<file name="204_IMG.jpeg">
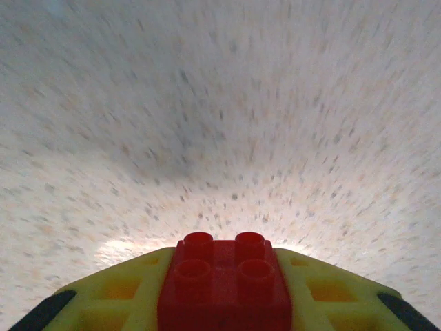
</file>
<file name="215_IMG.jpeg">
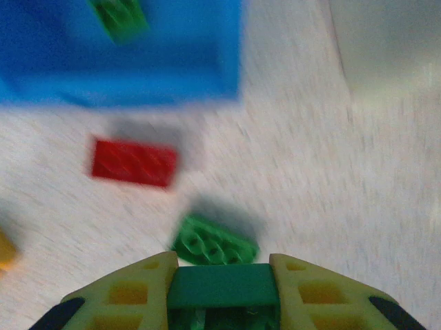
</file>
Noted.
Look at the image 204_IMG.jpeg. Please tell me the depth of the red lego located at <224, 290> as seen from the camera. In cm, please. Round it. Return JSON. {"estimate_cm": 7}
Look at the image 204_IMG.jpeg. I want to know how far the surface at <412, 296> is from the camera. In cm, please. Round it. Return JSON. {"estimate_cm": 18}
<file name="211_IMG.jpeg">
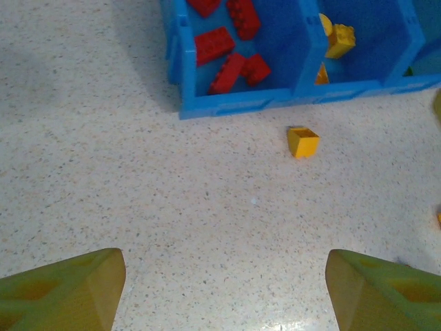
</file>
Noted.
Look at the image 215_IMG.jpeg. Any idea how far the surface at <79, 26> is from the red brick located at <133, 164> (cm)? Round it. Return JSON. {"estimate_cm": 13}
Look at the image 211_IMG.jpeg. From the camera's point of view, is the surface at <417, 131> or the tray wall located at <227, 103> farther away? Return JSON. {"estimate": "surface at <417, 131>"}
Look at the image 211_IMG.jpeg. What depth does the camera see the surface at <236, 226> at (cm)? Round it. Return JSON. {"estimate_cm": 34}
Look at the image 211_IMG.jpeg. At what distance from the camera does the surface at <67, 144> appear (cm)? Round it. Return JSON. {"estimate_cm": 30}
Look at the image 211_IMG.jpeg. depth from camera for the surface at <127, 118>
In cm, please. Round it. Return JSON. {"estimate_cm": 33}
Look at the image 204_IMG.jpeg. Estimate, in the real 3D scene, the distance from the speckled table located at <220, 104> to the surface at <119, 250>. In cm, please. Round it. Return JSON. {"estimate_cm": 10}
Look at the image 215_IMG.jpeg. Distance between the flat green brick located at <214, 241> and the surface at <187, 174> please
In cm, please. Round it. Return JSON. {"estimate_cm": 6}
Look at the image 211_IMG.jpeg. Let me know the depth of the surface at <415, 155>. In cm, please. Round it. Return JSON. {"estimate_cm": 45}
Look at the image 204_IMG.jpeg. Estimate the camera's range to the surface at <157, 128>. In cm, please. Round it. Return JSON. {"estimate_cm": 15}
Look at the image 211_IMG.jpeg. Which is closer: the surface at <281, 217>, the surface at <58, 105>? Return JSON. {"estimate": "surface at <58, 105>"}
